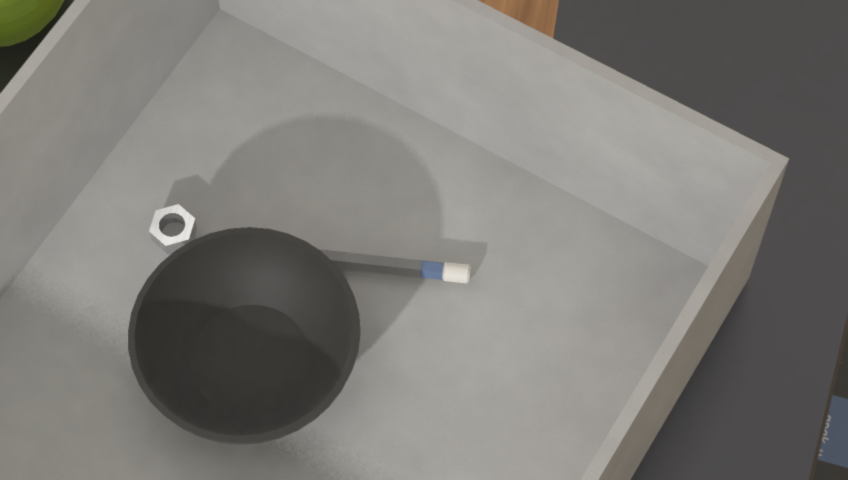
[request] Report the depth value at the spot at (413, 375). (in inches) Roughly is fine. Spell it out.
[reply] thirty-six inches
[request] How far off is the nut at pixel (168, 218) from whoever took this picture? (in inches) Roughly is fine. Spell it out.
[reply] thirty-seven inches
[request] does the bowl at pixel (244, 335) sit further than 59 inches away from the lens
Yes or no?
[reply] no
